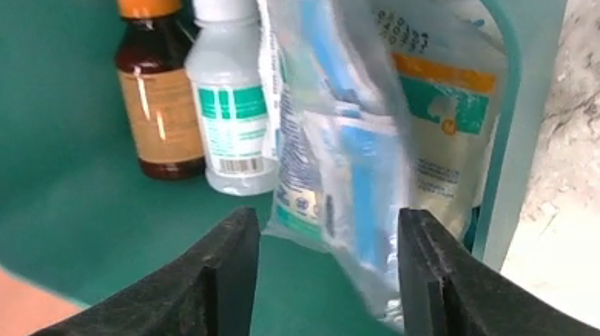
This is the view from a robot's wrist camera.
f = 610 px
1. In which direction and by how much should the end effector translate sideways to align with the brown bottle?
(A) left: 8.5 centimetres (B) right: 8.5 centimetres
(A)
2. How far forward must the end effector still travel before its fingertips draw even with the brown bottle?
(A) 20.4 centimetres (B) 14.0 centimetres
(B)
